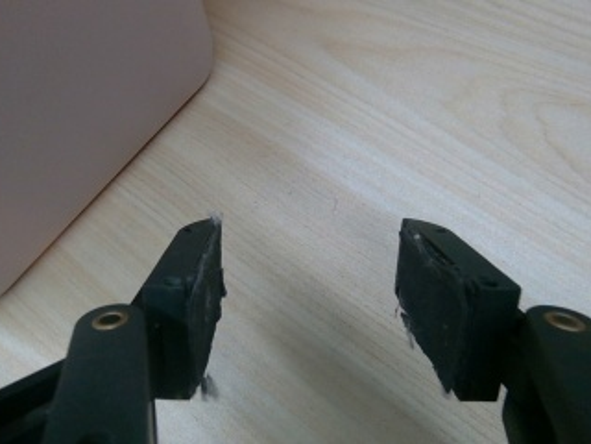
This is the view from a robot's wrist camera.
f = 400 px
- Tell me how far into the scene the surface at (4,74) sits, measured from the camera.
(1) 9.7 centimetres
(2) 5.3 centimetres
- (1)
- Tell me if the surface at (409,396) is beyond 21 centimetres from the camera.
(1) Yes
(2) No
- (2)
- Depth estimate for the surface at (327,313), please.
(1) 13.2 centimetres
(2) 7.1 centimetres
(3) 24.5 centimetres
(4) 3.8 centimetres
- (1)
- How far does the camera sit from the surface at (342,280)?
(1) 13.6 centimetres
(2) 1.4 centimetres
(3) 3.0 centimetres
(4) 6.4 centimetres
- (1)
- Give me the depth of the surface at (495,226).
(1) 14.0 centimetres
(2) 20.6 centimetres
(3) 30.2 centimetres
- (1)
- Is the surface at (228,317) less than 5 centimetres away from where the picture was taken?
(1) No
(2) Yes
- (1)
